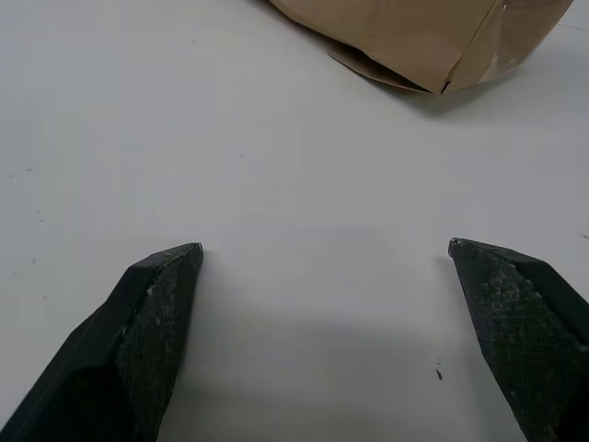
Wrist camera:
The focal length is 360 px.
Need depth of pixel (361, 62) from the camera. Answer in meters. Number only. 0.188
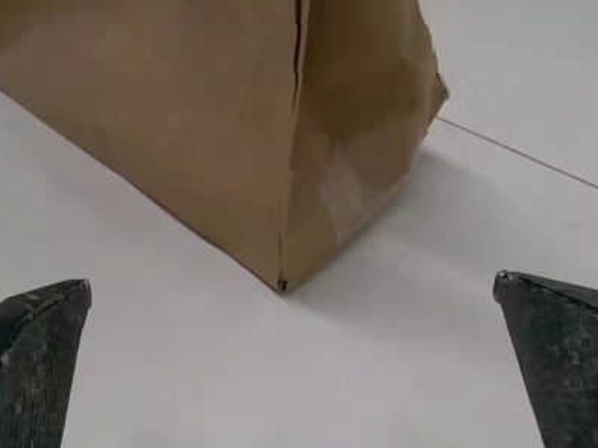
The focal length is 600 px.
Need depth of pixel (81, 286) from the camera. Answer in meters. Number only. 0.098
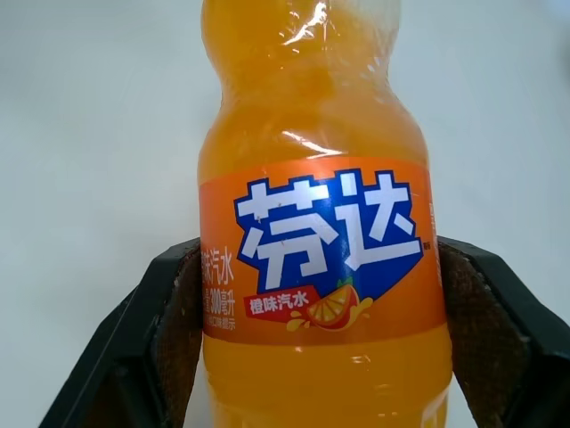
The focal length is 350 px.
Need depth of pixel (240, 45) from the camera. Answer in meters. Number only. 0.089
